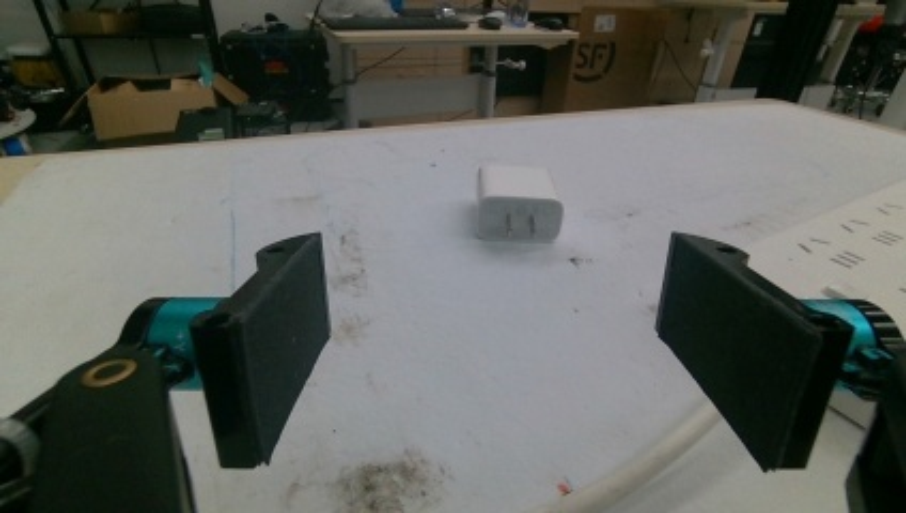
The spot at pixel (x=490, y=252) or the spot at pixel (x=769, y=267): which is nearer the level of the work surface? The spot at pixel (x=490, y=252).
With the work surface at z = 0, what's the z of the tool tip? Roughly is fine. 3 in.
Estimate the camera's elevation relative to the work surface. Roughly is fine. 5 in.
